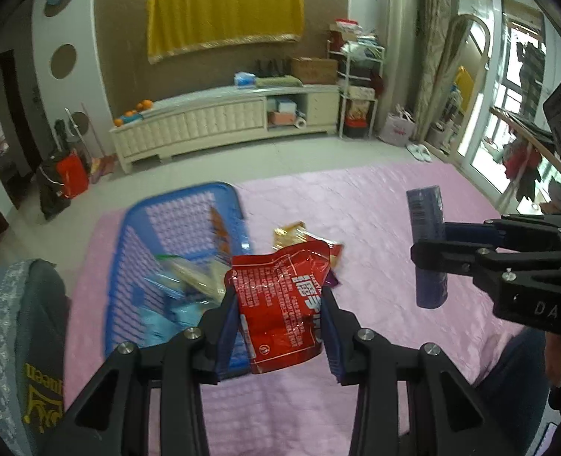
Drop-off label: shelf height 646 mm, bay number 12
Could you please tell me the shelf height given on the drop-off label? 646 mm
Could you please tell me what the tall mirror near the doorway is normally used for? It is normally used for looking at your own reflection.
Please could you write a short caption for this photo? Two black grippers handle packets over a pink patterned surface in a home.
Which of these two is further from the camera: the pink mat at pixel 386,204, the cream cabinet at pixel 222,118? The cream cabinet.
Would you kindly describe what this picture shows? A black gripper holds a shiny red packet above a pink patterned surface with a blue box on it, while another gripper at the right holds a dark packet and a room with a long low cabinet lies behind.
